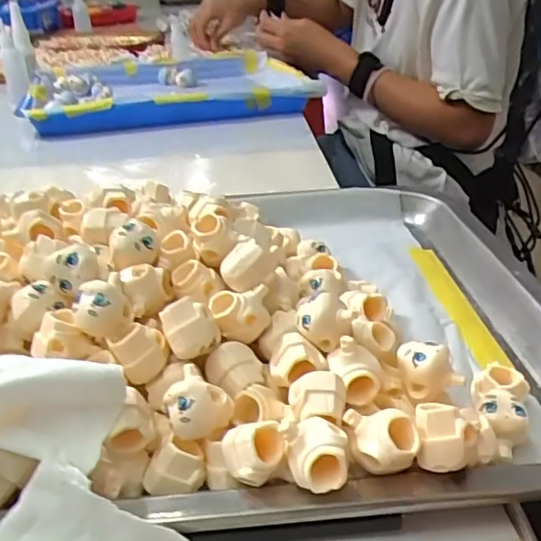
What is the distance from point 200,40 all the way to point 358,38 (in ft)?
0.891

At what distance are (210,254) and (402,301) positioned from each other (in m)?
0.115

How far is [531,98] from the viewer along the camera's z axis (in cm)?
234.6

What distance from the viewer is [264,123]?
0.651 metres

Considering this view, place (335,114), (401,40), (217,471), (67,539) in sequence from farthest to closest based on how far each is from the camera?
1. (335,114)
2. (401,40)
3. (217,471)
4. (67,539)

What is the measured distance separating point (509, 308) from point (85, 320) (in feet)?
0.659

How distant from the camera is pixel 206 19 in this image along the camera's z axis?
3.409ft

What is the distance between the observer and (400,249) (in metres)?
0.369

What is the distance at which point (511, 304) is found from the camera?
0.963 feet

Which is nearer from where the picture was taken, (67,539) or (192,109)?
(67,539)

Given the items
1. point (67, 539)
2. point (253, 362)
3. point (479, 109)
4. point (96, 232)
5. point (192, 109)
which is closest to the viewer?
point (67, 539)

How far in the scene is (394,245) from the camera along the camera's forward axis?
0.374m

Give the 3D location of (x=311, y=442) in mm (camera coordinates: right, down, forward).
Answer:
(13, 53, 183)

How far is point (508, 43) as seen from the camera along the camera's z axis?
855mm

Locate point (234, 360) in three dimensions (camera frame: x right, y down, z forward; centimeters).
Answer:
(-1.3, 3.4, 22.1)

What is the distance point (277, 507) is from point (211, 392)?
0.044 meters

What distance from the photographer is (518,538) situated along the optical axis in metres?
0.189

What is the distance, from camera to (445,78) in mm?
794

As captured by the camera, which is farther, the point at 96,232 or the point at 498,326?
the point at 498,326

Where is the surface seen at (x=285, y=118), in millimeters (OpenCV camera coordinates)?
(17, -170, 671)

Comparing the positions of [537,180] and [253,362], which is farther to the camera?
[537,180]

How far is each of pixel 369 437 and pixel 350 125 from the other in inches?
34.32
